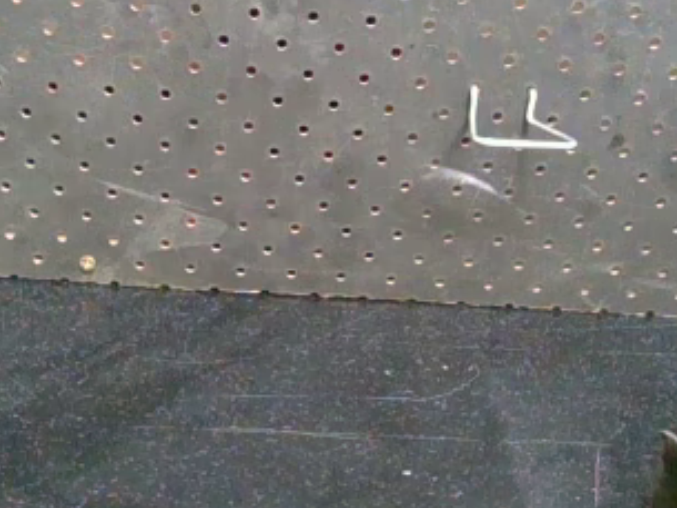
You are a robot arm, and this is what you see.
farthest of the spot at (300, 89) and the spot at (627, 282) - the spot at (627, 282)
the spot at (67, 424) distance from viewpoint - 0.29 m
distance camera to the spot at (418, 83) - 0.34 m
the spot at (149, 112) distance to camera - 0.33 m
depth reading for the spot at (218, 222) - 0.36 m
